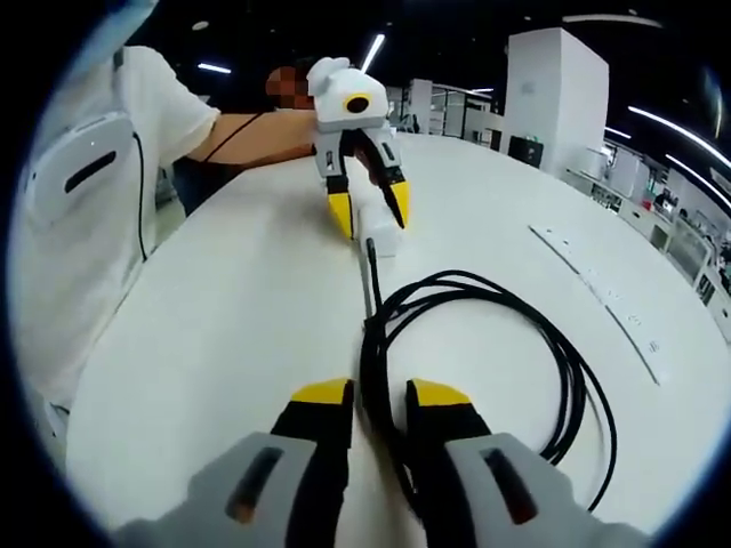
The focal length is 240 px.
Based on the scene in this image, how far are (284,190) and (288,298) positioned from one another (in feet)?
1.030

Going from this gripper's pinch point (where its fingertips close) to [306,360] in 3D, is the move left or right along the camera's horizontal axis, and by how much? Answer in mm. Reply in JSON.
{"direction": "left", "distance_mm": 57}

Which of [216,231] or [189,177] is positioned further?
[189,177]

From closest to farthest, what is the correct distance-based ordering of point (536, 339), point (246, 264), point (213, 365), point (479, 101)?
point (213, 365) < point (536, 339) < point (246, 264) < point (479, 101)

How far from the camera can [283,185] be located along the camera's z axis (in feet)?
1.455

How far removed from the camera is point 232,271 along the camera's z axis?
212mm

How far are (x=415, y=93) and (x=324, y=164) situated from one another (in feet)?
20.162

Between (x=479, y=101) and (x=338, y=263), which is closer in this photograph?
(x=338, y=263)

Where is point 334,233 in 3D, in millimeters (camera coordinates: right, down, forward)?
(-52, -51, 273)

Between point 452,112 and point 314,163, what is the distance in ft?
19.320

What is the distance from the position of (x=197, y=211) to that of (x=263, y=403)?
0.433 m

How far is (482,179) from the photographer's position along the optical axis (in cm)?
51.5

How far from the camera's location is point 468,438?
61 millimetres

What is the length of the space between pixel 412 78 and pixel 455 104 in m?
1.217

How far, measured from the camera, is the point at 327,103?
193 mm

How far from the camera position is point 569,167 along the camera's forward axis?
188.6 centimetres

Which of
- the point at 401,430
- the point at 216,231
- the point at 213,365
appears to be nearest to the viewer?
the point at 401,430

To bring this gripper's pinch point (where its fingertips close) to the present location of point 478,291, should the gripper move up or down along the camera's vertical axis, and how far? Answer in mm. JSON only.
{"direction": "up", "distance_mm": 44}

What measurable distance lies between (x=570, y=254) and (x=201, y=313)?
0.430 metres

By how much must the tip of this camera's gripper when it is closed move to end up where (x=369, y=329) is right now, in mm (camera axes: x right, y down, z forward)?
(-18, -21, 28)

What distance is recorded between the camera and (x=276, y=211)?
1.081 feet

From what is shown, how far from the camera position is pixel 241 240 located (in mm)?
262

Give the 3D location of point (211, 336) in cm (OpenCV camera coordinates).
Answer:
(-12.7, 4.5, 14.7)

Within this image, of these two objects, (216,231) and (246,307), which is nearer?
(246,307)

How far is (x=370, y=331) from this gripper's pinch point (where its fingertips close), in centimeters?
3.7

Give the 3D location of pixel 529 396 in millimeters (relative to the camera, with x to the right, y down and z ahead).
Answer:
(94, 75, 116)

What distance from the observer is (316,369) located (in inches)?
5.35
